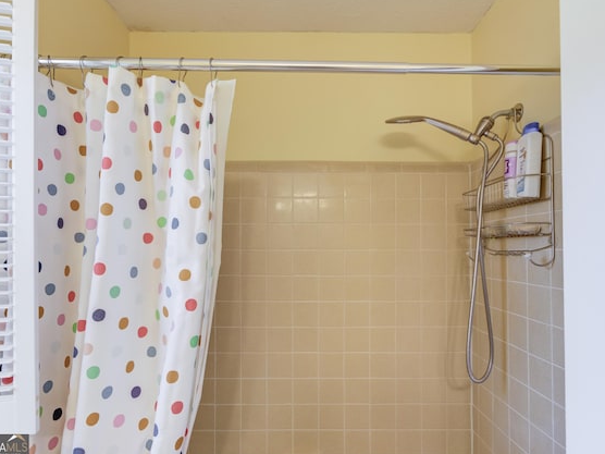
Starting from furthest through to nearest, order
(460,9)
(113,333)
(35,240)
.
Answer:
(460,9), (113,333), (35,240)

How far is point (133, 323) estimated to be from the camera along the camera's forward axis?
1.07 meters

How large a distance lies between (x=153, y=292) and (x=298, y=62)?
76 centimetres

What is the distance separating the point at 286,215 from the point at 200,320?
0.85 metres

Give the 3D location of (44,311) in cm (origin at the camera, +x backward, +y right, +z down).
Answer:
(-104, -68, 22)

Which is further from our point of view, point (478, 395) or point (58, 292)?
point (478, 395)

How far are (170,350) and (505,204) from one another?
47.4 inches

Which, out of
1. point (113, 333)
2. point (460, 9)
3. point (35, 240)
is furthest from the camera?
point (460, 9)

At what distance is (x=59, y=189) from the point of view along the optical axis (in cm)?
106

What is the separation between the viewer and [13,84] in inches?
33.9

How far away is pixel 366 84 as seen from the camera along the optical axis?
1.80 m

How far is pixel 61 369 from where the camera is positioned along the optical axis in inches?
42.9

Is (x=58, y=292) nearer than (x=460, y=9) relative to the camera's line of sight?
Yes

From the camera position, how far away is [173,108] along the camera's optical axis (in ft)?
3.60

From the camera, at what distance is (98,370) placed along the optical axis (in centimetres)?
102

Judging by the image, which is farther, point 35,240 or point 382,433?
point 382,433

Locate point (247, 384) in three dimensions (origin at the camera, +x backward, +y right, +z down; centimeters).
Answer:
(-177, -25, 71)

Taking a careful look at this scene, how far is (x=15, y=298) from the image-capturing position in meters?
0.86

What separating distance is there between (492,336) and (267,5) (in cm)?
159

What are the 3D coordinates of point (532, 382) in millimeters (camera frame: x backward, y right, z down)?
(-1290, 769, 519)

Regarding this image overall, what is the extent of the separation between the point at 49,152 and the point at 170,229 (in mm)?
376

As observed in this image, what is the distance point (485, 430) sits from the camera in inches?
64.2

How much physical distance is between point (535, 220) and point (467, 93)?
0.80 metres
